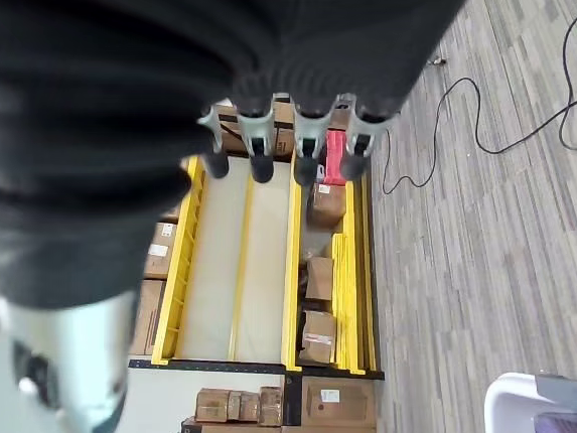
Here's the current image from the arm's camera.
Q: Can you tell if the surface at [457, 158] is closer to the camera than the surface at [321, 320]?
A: Yes
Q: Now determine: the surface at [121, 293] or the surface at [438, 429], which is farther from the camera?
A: surface at [438, 429]
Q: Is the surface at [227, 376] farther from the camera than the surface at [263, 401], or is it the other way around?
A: surface at [227, 376]
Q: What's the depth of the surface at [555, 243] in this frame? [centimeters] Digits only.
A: 92
